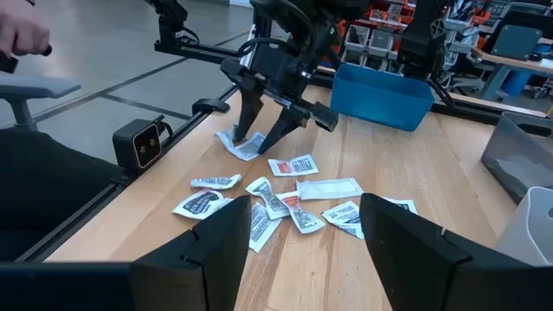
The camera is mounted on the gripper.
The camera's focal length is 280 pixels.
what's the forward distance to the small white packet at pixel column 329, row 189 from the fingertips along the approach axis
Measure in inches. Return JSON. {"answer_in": 8.6}
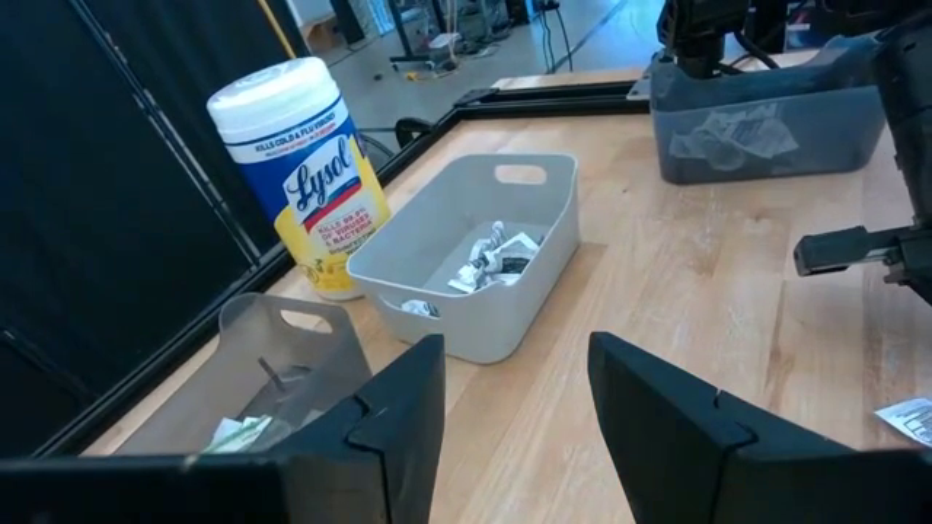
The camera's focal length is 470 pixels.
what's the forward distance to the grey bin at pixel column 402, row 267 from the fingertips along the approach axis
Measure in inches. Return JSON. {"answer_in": 12.3}
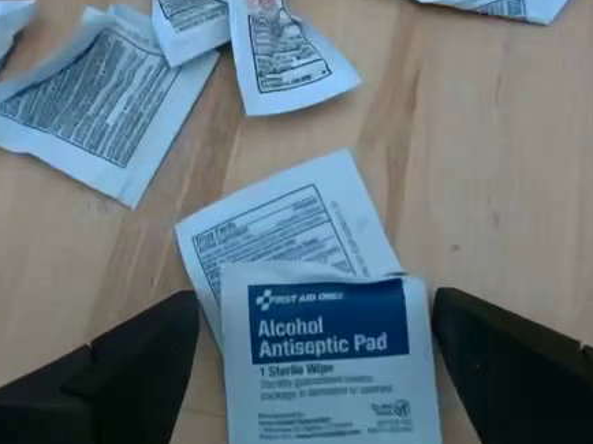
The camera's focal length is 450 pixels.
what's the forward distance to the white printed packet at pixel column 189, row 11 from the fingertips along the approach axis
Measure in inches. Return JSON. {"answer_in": 1.7}
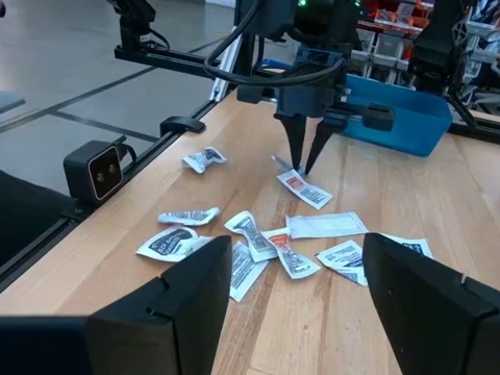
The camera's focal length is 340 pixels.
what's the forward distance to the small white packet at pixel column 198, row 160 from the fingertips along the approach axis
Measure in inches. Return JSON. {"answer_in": 11.6}
